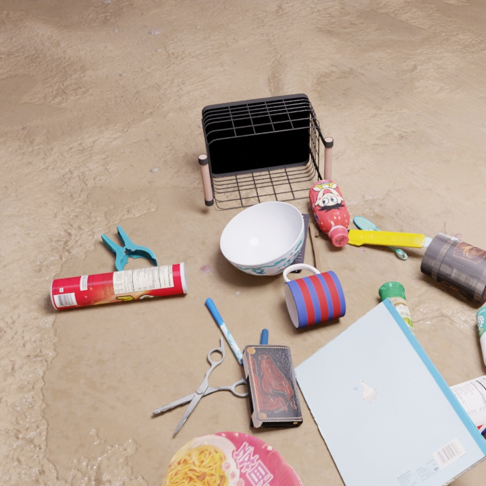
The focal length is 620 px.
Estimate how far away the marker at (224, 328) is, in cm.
96.4
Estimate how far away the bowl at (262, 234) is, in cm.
103.9
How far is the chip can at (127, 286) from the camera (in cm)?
101.5
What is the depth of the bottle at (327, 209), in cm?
111.0
